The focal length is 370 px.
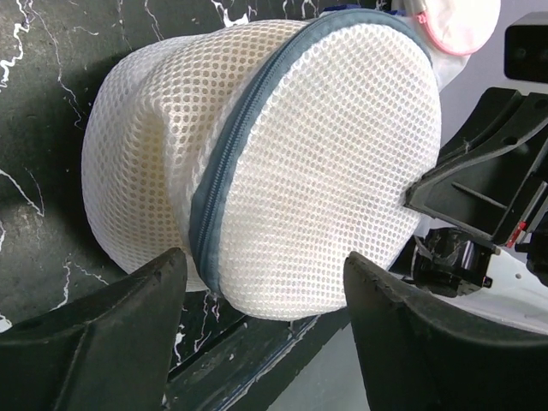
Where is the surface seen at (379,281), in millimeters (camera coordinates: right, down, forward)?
(30, 21, 105)

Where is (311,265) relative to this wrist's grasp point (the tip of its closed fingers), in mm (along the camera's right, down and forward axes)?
(24, 13, 47)

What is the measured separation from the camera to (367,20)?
0.519 ft

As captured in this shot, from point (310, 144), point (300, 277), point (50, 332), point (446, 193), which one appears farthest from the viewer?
point (446, 193)

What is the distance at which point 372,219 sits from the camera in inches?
8.47

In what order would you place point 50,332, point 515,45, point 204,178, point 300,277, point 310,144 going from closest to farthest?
point 50,332, point 204,178, point 310,144, point 300,277, point 515,45

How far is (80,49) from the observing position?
0.191 meters

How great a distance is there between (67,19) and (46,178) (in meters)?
0.081

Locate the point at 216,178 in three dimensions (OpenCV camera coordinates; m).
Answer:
(-0.022, -0.010, 0.141)

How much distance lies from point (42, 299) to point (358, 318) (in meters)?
0.167

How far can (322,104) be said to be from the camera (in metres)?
0.163

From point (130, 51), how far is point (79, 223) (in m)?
0.103

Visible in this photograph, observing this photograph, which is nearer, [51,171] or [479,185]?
[51,171]

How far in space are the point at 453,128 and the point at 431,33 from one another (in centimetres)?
30.7

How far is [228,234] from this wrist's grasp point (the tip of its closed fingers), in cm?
2.0

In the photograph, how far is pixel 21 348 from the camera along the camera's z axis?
2.00 inches

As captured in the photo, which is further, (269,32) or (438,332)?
(269,32)

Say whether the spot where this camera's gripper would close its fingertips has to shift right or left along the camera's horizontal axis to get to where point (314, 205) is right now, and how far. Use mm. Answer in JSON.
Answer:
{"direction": "right", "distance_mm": 25}

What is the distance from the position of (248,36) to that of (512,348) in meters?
0.142

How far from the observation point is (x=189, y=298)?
0.909 feet

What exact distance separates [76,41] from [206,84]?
0.093 m

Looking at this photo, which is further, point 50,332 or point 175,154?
point 175,154

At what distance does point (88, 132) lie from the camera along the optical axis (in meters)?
0.175

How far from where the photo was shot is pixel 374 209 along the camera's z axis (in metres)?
0.213

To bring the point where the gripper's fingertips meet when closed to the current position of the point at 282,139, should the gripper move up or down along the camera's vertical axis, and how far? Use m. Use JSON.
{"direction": "up", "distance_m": 0.047}

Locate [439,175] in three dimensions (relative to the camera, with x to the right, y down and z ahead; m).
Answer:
(0.099, -0.018, 0.223)

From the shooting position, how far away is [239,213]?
160 mm
